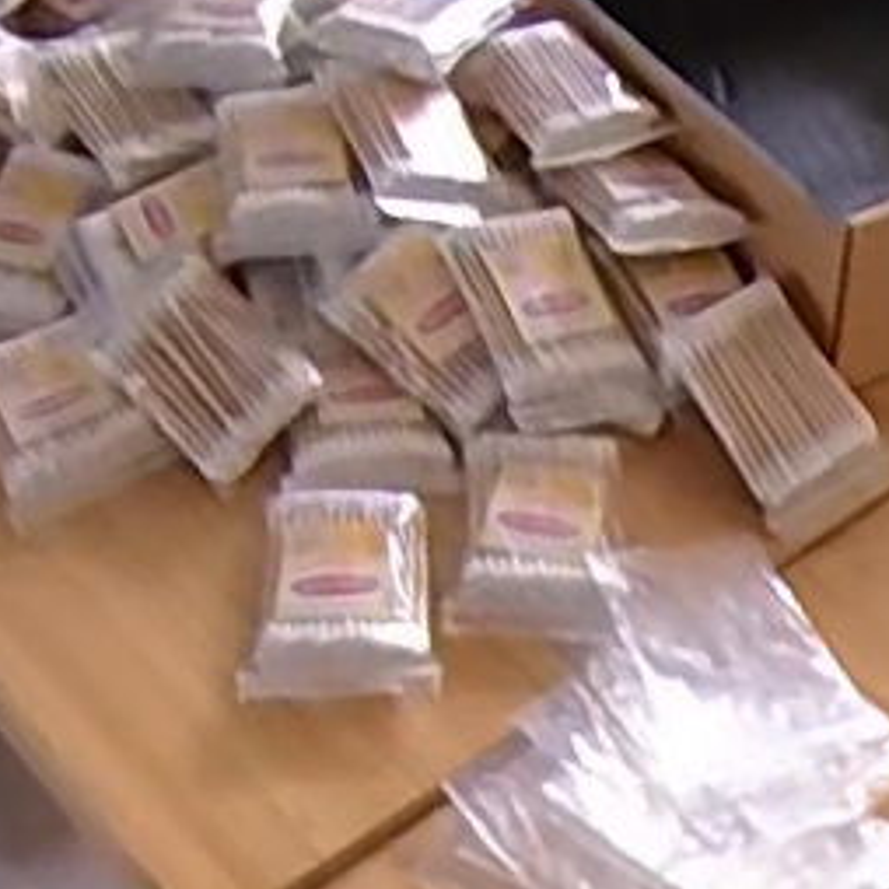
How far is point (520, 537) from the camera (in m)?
0.68
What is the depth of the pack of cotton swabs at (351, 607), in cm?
66.6
